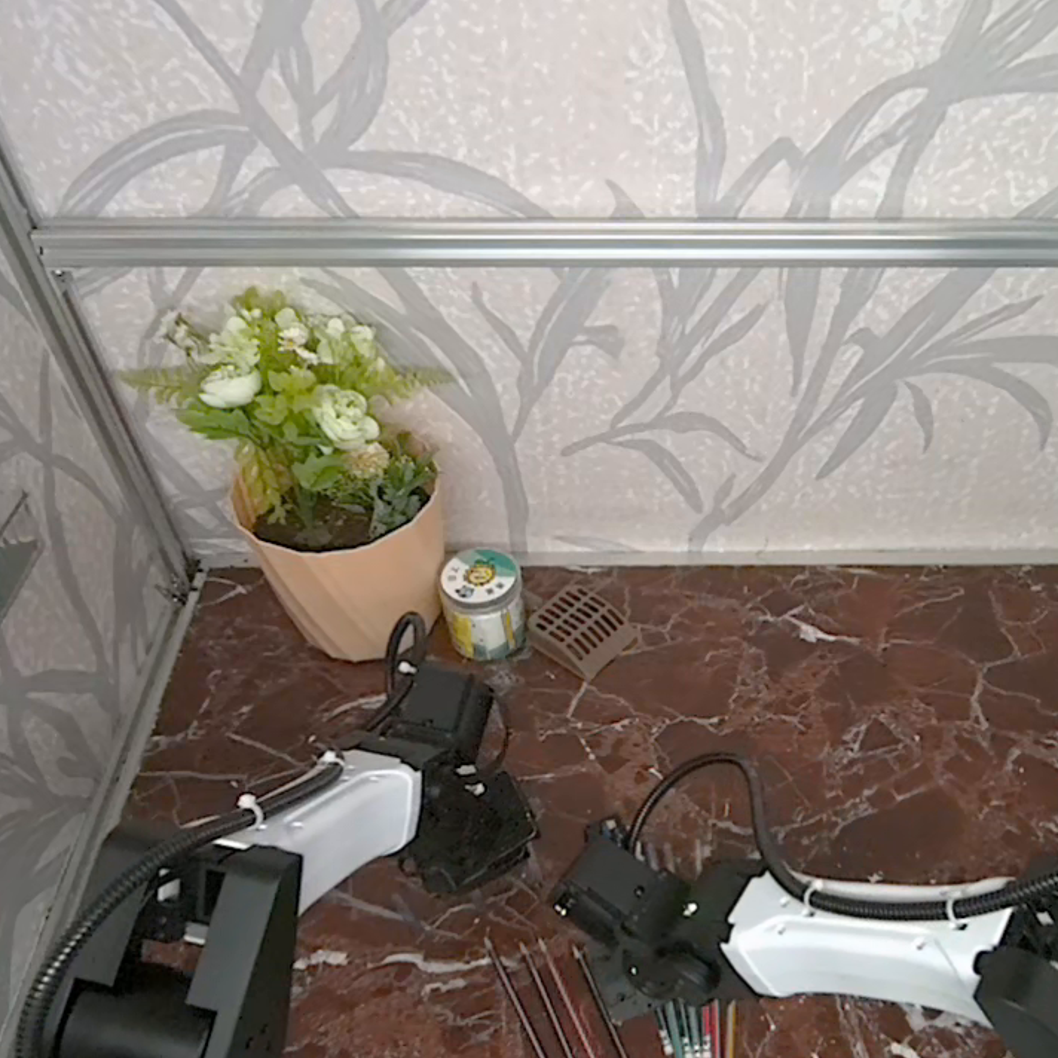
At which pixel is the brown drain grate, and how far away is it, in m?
(575, 621), 1.147 m
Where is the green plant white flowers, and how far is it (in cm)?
(323, 462), 100.2 cm
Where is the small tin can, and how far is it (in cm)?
(482, 587), 109.8 cm
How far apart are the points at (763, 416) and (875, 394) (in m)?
0.116
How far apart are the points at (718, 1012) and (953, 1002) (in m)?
0.379
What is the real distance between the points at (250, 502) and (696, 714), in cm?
49.0
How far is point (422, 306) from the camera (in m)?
1.028
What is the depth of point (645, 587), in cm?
120.9
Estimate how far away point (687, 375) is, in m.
1.099
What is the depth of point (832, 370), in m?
1.094
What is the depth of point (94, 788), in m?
1.102
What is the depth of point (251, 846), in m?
0.524
